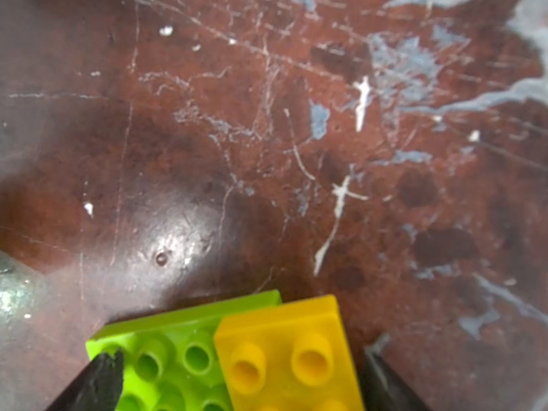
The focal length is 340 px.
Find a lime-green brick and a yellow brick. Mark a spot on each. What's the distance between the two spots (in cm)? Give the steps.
Lime-green brick: at (173, 393), depth ≈ 9.7 cm
Yellow brick: at (283, 351), depth ≈ 8.1 cm
Difference in the image plane ≈ 3.5 cm
Depth difference = 9.7 - 8.1 = 1.6 cm
Straight-line distance = √(difference in the image plane² + depth difference²) = √(3.5² + 1.6²) = 3.8 cm
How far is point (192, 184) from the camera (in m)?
0.102
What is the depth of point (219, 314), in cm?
9.4
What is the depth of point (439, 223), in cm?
8.7
